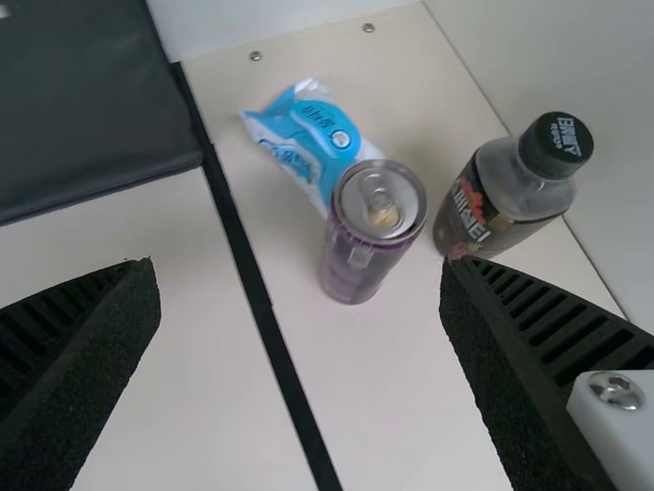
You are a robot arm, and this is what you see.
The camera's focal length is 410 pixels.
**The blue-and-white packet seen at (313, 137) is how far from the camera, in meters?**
0.348

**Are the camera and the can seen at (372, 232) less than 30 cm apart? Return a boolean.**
True

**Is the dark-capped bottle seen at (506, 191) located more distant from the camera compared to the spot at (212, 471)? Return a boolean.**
False

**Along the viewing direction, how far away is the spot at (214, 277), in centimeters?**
36.6

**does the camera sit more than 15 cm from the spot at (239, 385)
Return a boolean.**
True

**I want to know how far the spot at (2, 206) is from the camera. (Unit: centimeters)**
35.6

